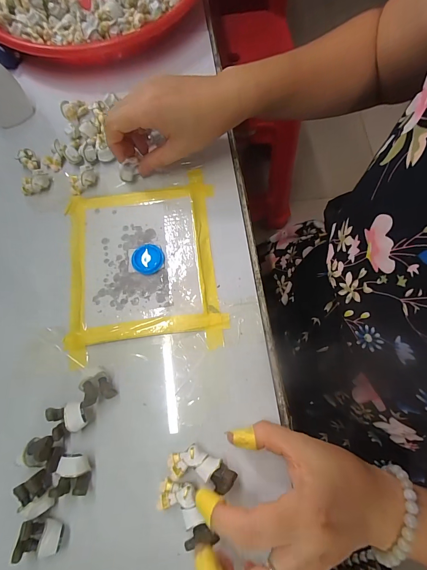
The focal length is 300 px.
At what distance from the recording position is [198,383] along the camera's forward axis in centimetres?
25.3

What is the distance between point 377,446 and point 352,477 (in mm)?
207

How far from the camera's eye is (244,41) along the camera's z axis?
2.735 feet

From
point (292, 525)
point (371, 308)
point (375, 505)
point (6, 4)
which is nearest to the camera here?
point (292, 525)

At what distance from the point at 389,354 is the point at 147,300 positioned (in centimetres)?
20.5

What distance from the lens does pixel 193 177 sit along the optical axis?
12.39 inches

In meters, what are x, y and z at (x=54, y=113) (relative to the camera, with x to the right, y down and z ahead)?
(-0.192, -0.207, 0.363)

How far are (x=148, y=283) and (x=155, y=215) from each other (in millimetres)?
71

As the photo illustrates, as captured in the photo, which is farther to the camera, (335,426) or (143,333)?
(335,426)

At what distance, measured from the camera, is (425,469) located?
0.347 metres

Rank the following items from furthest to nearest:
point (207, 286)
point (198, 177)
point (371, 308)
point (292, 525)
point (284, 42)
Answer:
point (284, 42) > point (198, 177) > point (207, 286) > point (371, 308) > point (292, 525)

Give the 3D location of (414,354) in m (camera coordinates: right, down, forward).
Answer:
(0.143, 0.049, 0.213)

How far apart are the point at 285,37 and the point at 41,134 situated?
872 millimetres

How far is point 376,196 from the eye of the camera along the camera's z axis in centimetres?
22.7

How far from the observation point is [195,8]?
0.360 meters

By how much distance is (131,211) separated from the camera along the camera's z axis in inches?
11.96

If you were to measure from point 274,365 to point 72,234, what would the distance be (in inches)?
9.01

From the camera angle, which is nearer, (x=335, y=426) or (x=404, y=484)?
(x=404, y=484)

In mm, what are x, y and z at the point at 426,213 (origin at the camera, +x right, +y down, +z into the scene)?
(139, -46, 196)

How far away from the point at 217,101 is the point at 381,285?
20.7 cm

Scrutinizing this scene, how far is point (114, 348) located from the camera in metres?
0.263

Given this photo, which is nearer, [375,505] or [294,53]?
[375,505]

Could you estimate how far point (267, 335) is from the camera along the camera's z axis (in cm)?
27.0
